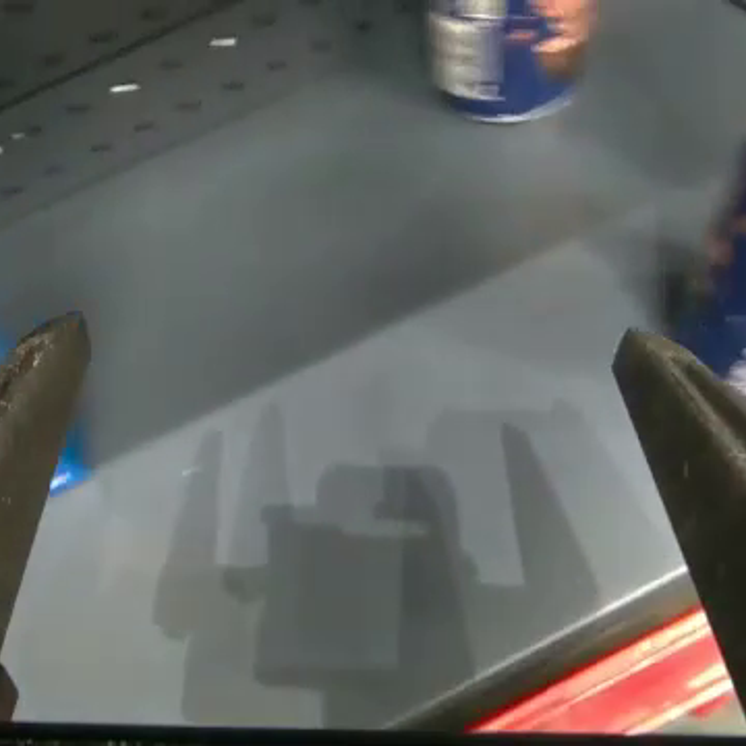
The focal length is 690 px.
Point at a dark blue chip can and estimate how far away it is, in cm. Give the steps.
Pixel: (508, 42)
Endpoints: (434, 61), (581, 61)
Span in pixels = 581 - 434 = 147 px
Actual span: about 6.4 cm
Distance from the camera = focal length * actual span / span in pixels = 690 * 6.4 / 147 = 30.0 cm
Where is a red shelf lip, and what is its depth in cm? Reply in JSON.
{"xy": [660, 680], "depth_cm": 20.3}
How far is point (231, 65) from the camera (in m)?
0.34
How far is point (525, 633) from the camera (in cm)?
20.6
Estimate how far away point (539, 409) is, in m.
0.24
